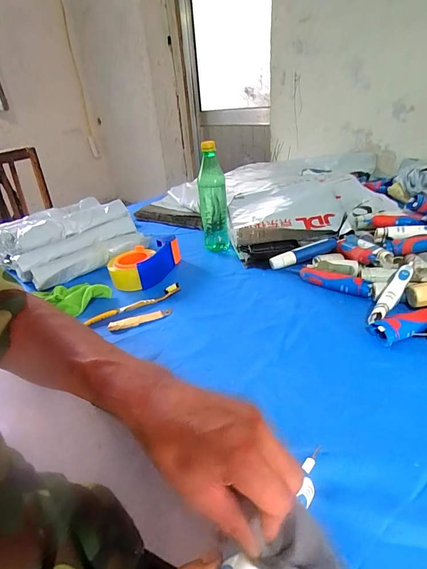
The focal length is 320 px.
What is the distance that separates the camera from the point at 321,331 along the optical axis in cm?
48.5

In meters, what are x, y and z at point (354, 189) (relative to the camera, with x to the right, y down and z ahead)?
(0.375, -0.252, 0.851)

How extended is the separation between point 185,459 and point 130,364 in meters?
0.093

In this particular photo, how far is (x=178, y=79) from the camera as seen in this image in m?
2.044

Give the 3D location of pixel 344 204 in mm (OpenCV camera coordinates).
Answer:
(338, -207, 828)

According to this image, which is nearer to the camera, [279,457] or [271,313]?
[279,457]

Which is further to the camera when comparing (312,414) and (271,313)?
(271,313)

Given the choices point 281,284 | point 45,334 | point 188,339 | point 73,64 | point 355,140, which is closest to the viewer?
point 45,334

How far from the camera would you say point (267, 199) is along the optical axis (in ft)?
3.082

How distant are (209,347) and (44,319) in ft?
0.779

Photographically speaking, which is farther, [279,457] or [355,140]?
[355,140]

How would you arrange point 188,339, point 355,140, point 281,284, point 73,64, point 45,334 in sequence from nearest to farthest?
point 45,334
point 188,339
point 281,284
point 355,140
point 73,64

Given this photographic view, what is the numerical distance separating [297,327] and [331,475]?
0.226 m

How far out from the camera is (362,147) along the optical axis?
4.024 ft

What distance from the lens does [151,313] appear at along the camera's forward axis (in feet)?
1.822

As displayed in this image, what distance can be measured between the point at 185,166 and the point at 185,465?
2.229 m

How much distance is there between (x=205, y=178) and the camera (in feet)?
2.314

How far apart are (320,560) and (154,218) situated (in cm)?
93.3

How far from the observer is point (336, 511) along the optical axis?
279mm

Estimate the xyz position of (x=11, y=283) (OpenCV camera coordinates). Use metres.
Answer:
(-0.214, -0.001, 0.338)

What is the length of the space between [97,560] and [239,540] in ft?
0.568

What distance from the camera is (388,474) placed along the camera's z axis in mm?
298

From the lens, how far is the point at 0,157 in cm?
129.5
